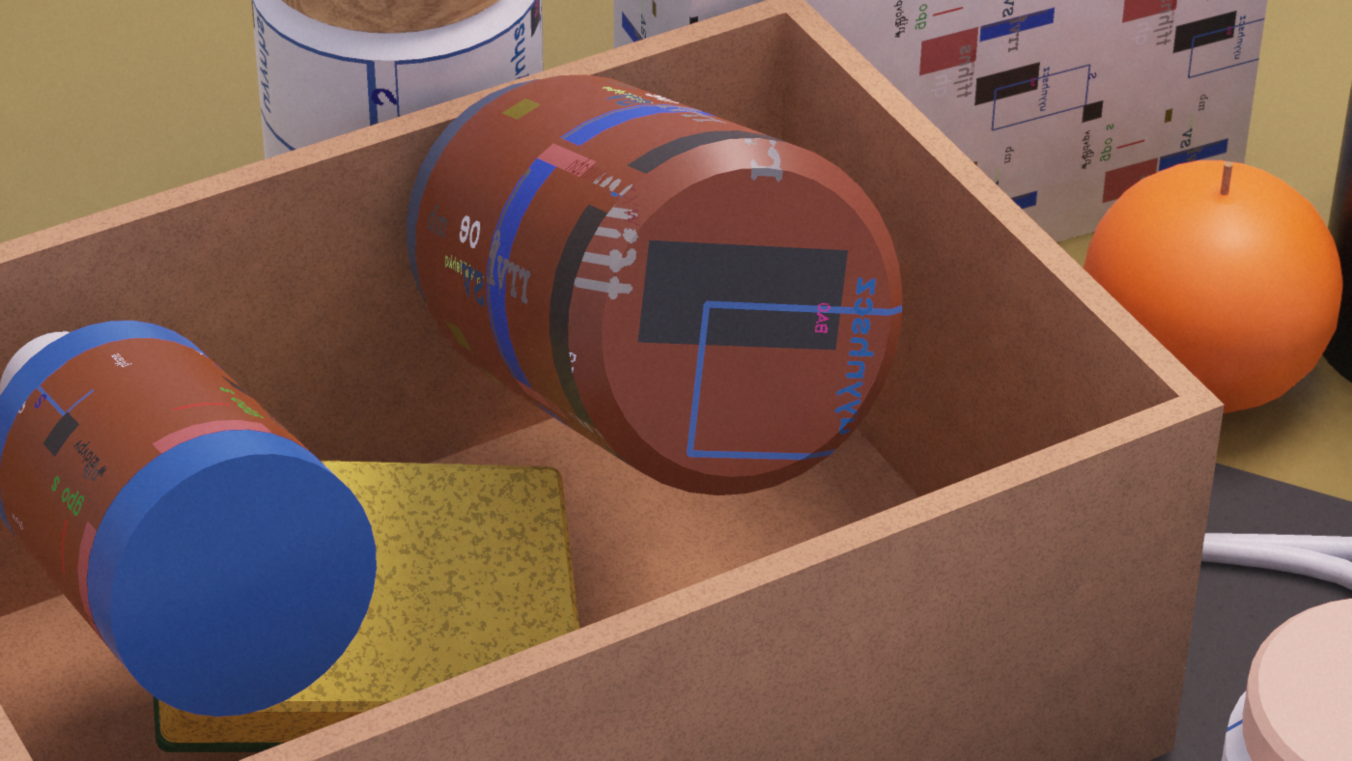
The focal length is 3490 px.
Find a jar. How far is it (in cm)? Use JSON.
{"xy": [658, 279], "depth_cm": 80.2}
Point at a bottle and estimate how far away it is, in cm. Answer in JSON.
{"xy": [181, 518], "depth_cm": 76.1}
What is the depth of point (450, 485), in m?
0.894
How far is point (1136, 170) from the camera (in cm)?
107.2
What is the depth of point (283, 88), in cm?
94.2
